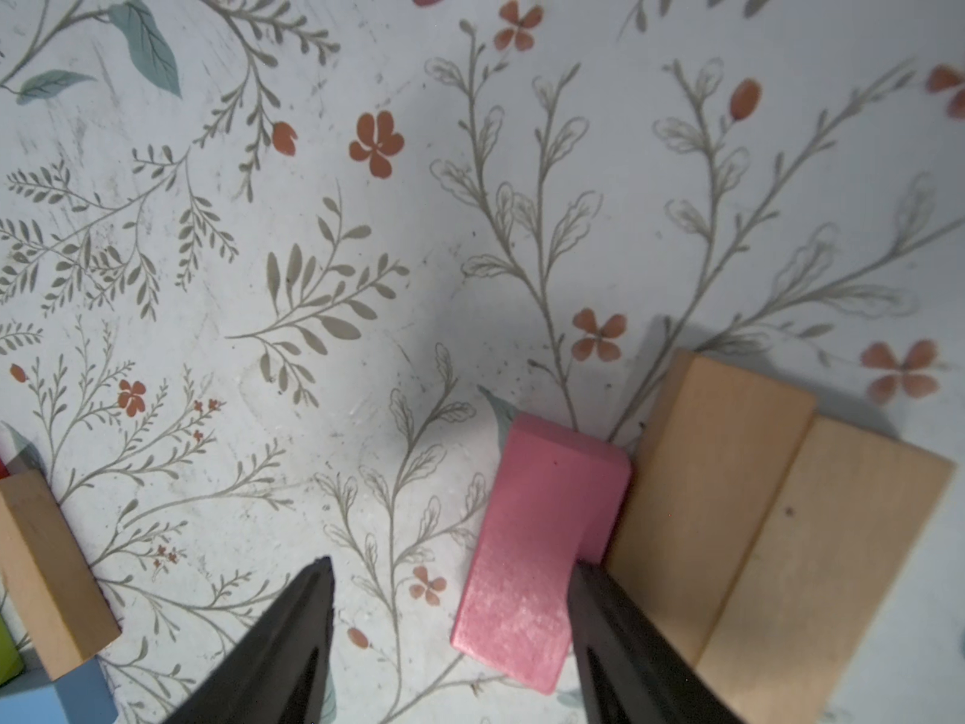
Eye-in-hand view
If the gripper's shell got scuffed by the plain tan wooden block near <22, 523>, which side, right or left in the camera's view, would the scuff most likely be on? Left.
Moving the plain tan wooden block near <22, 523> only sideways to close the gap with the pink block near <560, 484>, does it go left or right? Right.
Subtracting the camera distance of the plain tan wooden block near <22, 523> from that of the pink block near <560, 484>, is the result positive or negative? Negative.
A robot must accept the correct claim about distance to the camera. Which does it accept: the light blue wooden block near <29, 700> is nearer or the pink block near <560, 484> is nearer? The pink block is nearer.
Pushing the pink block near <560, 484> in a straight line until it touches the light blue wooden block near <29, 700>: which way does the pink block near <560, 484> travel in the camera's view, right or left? Left.
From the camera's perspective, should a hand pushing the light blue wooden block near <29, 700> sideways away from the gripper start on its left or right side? Right.
